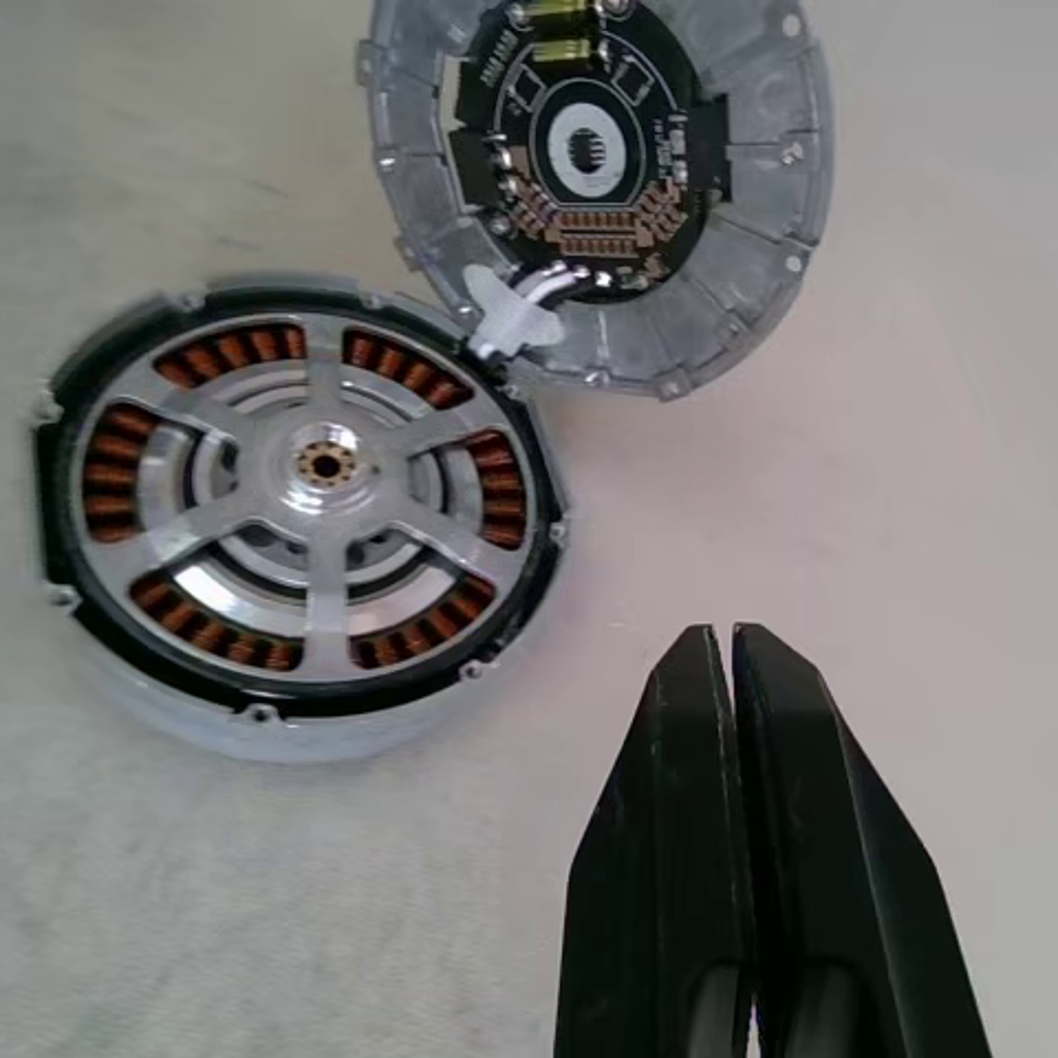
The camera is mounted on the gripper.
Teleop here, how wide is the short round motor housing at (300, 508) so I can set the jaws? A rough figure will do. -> 8 cm
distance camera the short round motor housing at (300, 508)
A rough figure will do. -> 14 cm
